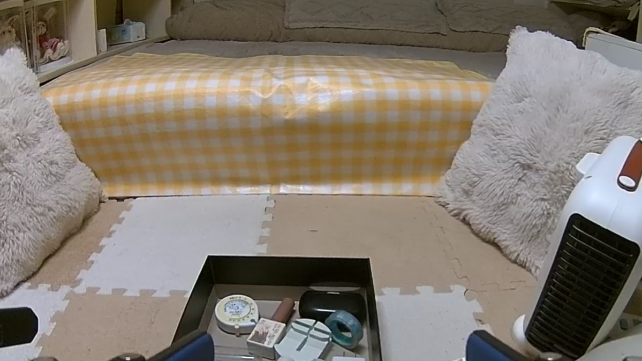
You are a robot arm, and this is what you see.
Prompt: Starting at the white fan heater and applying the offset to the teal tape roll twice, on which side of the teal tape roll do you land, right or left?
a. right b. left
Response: b

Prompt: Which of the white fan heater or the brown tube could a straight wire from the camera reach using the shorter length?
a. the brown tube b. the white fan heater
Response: b

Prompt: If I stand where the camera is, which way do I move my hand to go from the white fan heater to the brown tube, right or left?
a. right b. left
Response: b

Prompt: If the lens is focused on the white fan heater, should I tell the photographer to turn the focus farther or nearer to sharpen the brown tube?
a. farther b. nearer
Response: a

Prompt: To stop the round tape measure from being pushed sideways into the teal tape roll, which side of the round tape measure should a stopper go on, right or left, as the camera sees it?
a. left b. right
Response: b

